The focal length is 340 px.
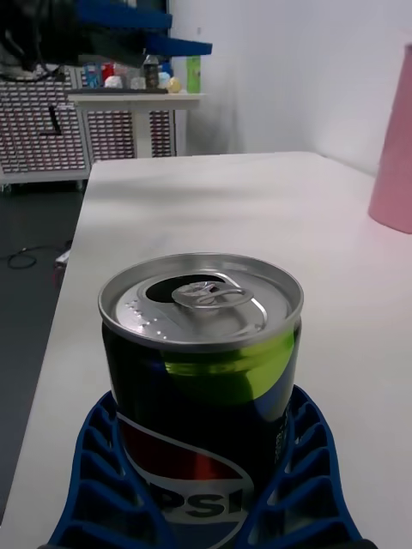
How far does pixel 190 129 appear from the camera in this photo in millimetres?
2544

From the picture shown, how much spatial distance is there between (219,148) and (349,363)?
5.886 ft

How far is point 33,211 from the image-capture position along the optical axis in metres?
2.72

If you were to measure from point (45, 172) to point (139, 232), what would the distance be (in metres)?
3.10

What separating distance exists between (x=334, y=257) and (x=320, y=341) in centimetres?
15.9

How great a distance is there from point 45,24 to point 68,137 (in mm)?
2956

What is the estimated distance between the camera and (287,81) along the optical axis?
1049 mm

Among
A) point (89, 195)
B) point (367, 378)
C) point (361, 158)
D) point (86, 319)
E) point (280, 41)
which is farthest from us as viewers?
point (280, 41)

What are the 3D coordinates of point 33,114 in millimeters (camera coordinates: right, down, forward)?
(-1453, -1398, 2860)

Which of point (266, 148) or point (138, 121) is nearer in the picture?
point (266, 148)

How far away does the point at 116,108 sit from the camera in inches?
56.83

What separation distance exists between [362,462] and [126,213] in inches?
17.47

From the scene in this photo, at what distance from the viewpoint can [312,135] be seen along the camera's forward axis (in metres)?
0.95

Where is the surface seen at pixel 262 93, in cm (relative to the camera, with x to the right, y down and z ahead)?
(22.0, -67.8, 123.6)

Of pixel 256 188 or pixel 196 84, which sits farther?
pixel 196 84

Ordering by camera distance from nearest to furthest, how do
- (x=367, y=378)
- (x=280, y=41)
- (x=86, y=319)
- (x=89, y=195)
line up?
1. (x=367, y=378)
2. (x=86, y=319)
3. (x=89, y=195)
4. (x=280, y=41)

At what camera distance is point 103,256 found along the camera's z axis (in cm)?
39.8

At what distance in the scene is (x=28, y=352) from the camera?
4.393 feet

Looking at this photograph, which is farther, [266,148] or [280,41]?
[266,148]

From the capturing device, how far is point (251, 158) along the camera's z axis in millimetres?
882

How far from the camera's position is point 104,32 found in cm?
39.9

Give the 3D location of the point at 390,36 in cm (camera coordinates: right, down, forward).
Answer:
(36.2, -46.5, 64.3)

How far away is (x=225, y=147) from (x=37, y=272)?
124.0 centimetres
